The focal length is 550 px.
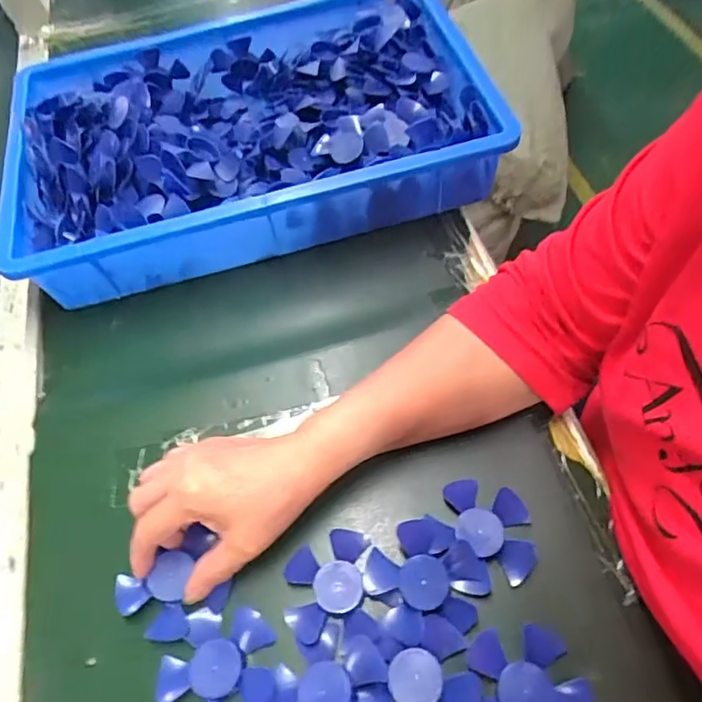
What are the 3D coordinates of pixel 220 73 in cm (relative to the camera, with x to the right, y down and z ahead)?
(-13.9, -29.5, 58.6)

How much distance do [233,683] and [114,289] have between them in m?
0.33

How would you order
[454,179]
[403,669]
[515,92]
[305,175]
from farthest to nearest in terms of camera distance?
[515,92] → [305,175] → [454,179] → [403,669]

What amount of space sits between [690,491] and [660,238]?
0.13 m

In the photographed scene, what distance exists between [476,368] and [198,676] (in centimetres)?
25.6

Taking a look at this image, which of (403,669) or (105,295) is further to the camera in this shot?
(105,295)

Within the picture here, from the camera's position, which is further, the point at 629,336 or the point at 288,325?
the point at 288,325

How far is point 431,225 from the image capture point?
0.50 meters

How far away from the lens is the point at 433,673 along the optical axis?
0.32 meters

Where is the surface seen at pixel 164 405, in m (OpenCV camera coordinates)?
(-0.146, 0.043, 0.432)

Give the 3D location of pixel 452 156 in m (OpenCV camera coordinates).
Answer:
(0.081, -0.156, 0.443)

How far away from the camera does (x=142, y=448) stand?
1.373ft

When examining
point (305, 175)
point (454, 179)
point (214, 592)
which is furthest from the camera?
point (305, 175)

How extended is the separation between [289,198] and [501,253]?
0.65m

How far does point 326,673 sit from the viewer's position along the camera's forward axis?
0.32 metres

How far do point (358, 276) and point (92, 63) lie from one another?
1.175ft

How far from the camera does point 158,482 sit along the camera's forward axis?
35.8 cm

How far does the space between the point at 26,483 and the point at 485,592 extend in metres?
0.34

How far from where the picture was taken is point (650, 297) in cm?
30.0

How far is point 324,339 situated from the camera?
0.46 meters

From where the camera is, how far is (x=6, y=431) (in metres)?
0.44

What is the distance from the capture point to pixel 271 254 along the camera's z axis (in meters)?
0.50

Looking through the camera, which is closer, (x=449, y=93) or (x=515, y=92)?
(x=449, y=93)
